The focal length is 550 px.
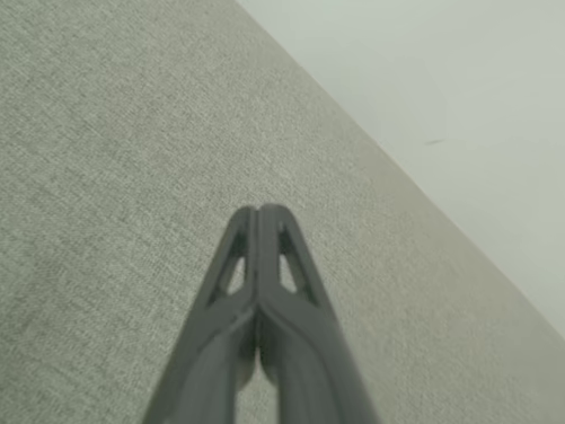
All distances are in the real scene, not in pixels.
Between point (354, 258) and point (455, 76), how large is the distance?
0.386 meters

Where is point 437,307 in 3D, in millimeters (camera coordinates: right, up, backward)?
(98, -60, -352)

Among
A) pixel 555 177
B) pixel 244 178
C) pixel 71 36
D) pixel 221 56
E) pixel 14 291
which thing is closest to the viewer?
pixel 14 291

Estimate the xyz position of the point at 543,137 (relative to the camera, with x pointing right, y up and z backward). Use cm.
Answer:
(30.1, 8.7, -64.4)

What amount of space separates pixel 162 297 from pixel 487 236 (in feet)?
2.030

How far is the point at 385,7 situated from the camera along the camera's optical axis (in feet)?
1.895

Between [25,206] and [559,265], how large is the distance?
731 mm

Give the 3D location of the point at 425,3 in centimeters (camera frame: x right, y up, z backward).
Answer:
(14.9, 21.6, -57.2)

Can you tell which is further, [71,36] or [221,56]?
[221,56]

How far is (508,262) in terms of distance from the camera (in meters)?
0.748

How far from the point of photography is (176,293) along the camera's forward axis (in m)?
0.198

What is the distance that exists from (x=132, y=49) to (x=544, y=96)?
512 mm

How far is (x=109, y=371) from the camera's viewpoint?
16.6 centimetres

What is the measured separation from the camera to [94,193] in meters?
0.194

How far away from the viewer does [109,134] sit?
214 mm

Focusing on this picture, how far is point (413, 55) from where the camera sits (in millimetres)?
604

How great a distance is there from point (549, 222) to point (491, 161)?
0.123 meters

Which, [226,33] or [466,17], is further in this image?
[466,17]

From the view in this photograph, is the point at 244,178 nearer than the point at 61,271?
No

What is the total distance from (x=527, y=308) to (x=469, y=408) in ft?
0.779

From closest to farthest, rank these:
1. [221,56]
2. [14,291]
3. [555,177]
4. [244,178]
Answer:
[14,291] < [244,178] < [221,56] < [555,177]

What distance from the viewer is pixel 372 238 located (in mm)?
337

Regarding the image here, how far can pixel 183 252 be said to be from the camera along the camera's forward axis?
21.1 cm
